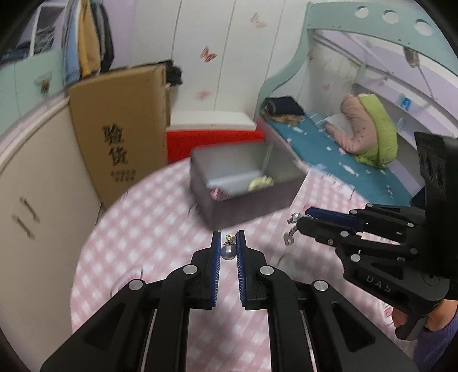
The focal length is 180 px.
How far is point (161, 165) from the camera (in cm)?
88.3
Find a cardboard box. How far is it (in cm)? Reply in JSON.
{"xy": [120, 112], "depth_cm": 60.1}
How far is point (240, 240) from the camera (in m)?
0.108
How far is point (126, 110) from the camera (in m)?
0.604
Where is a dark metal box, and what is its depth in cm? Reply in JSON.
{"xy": [228, 167], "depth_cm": 29.0}
